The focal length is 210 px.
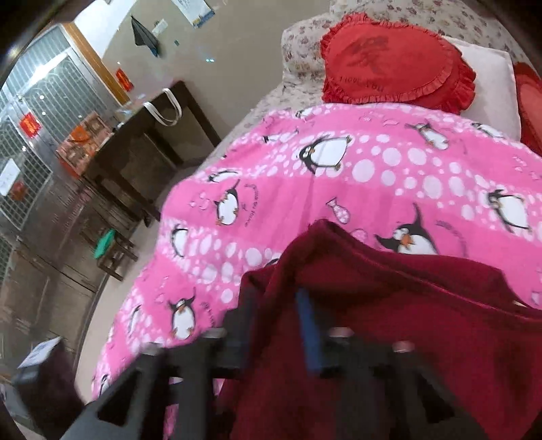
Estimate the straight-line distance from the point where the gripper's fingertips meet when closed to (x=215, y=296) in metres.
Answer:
0.095

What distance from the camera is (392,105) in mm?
200

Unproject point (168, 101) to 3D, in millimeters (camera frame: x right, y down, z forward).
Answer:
(-702, -940, 1057)

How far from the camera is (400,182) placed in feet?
0.455

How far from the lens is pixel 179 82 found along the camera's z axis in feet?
3.466

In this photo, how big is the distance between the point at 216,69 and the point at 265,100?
71.0cm

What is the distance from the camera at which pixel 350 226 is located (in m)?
0.148

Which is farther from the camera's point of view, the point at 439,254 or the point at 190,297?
the point at 190,297

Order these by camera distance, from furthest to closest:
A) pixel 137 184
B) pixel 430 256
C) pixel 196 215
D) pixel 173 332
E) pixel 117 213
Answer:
pixel 137 184 → pixel 117 213 → pixel 196 215 → pixel 173 332 → pixel 430 256

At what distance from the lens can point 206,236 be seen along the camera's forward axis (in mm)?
233

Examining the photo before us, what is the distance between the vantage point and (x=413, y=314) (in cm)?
9.3

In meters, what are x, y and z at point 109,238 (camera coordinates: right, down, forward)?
(-1.268, -0.013, 1.263)

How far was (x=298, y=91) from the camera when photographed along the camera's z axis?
0.567m

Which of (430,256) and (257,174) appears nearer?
(430,256)

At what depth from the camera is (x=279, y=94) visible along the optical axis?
0.613 metres

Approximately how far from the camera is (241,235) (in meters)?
0.202

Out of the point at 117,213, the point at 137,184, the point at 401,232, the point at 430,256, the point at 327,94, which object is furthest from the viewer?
the point at 137,184

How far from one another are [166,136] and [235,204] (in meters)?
2.087

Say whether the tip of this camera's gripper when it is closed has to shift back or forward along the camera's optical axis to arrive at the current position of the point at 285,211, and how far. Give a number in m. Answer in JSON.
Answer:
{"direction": "forward", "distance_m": 0.051}

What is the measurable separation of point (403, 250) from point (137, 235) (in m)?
2.006

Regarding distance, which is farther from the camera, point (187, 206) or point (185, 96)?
point (185, 96)

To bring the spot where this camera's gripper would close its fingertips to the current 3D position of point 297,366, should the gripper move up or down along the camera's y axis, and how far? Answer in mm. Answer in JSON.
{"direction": "down", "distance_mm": 35}

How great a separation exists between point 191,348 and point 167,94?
1.552m

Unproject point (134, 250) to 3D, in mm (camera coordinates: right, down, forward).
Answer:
(-1193, 84, 1523)

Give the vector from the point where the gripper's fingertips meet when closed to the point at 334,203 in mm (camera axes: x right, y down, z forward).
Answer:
(48, -66, 30)

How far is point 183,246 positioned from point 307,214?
0.187 meters

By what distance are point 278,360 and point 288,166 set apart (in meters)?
0.172
